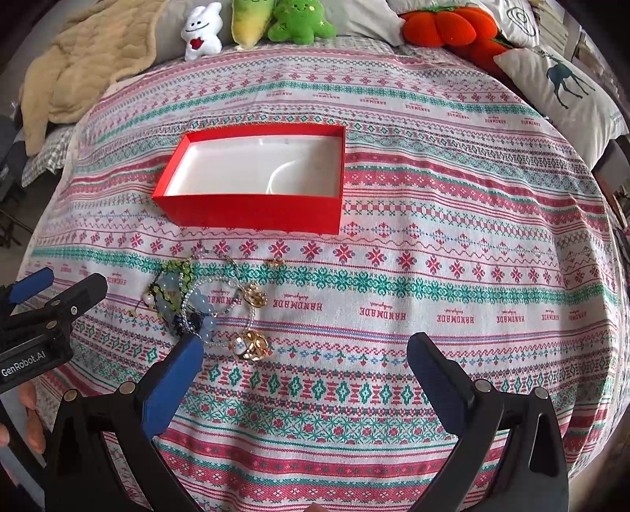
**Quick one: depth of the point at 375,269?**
20 centimetres

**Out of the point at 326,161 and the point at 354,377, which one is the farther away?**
the point at 326,161

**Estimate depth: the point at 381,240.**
21 centimetres

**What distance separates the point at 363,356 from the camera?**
18 centimetres

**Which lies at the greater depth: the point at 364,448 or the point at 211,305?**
the point at 211,305

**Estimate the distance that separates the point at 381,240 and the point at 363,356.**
10 centimetres

